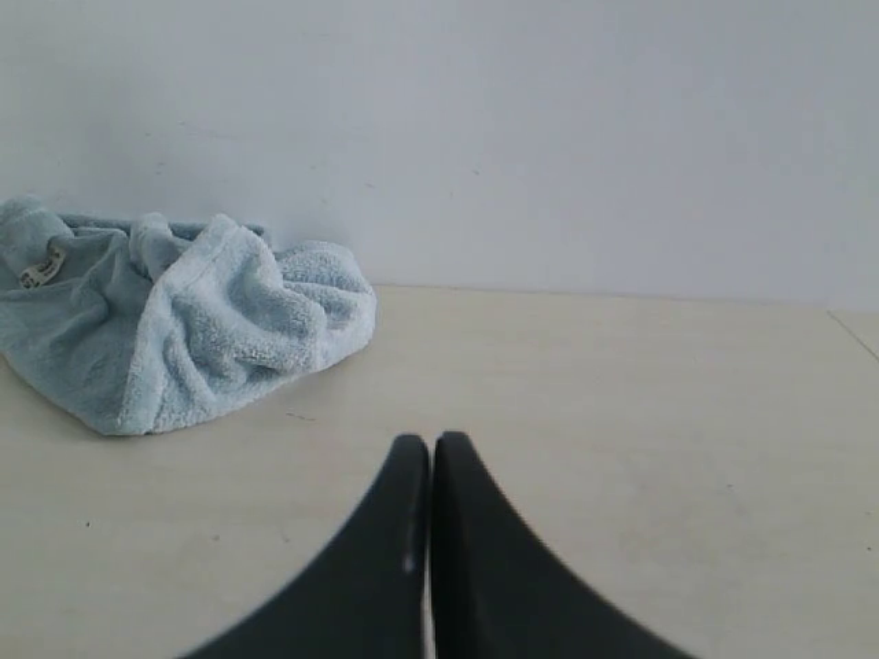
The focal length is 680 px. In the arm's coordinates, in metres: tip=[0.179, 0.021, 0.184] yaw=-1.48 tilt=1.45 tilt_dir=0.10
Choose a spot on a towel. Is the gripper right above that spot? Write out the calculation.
Towel: at (180, 323)
Spot straight below the gripper: below the image
Error right in the image ≈ -0.172 m
Error up in the image ≈ 0.314 m
Image right, in the arm's axes = (cos(yaw), sin(yaw)) = (cos(-1.48), sin(-1.48)) = (0.091, -0.996)
Image up, in the arm's axes = (-sin(yaw), cos(yaw)) = (0.996, 0.091)
Move = error right × image right + error up × image up = -0.172 × (0.091, -0.996) + 0.314 × (0.996, 0.091) = (0.297, 0.200) m
New position = tip + move = (0.179, 0.021) + (0.297, 0.200) = (0.476, 0.221) m
Length of the move = √(0.297² + 0.200²) = 0.358 m
Lined up (within 0.02 m)? 0.358 ≥ 0.02, so no
